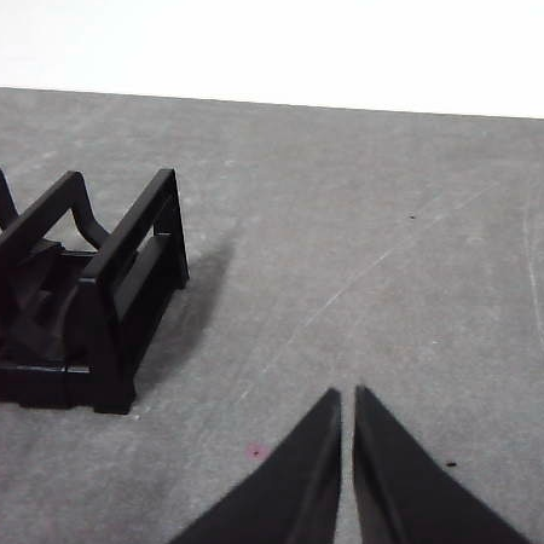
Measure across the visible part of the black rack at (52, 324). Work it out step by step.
Actual size: about 13.0 cm
Edge pixels: (67, 406), (69, 171)
Size in the image = sqrt((69 - 67)^2 + (406 - 171)^2) = 235 px
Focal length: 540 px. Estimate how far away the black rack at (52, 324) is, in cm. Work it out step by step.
Distance from the camera = focal length * actual size / size in the image = 540 * 13.0 / 235 = 29.9 cm
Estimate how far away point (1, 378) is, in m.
0.260
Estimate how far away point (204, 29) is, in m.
0.650
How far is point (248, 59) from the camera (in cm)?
66.8
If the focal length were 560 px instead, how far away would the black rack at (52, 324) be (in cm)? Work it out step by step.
Distance from the camera = focal length * actual size / size in the image = 560 * 13.0 / 235 = 31.0 cm
